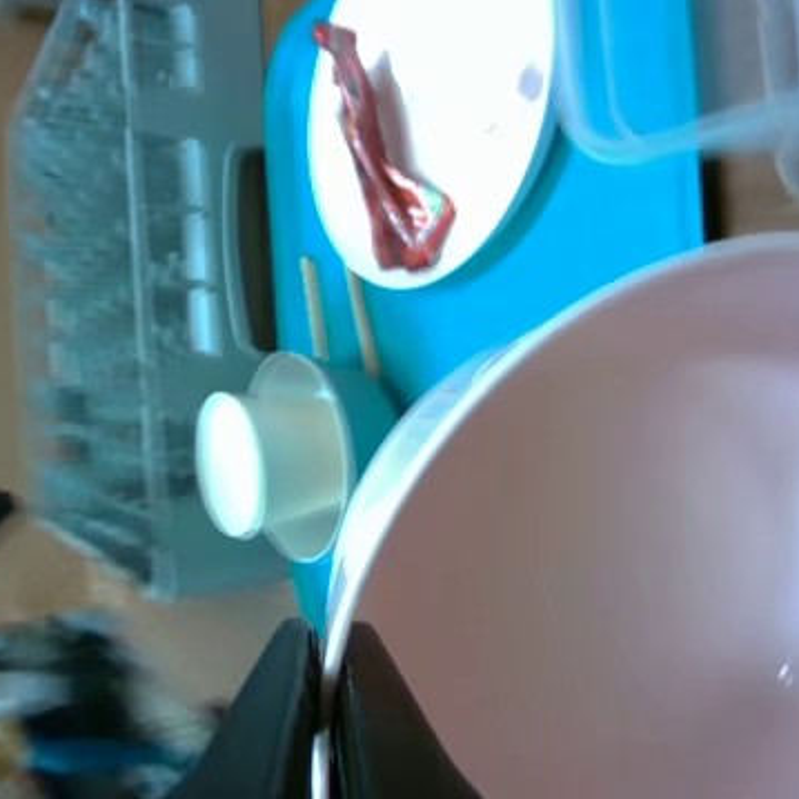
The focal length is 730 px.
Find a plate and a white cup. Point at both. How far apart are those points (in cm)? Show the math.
Plate: pixel (455, 52), depth ≈ 35.4 cm
White cup: pixel (272, 452), depth ≈ 36.1 cm
Offset across the image ≈ 21.7 cm
Depth offset = 36.1 − 35.4 = 0.7 cm
Total distance = √(offset across the image² + depth offset²) = √(21.7² + 0.7²) = 21.7 cm
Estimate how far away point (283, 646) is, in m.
0.083
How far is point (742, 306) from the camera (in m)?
0.108
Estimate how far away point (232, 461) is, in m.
0.381
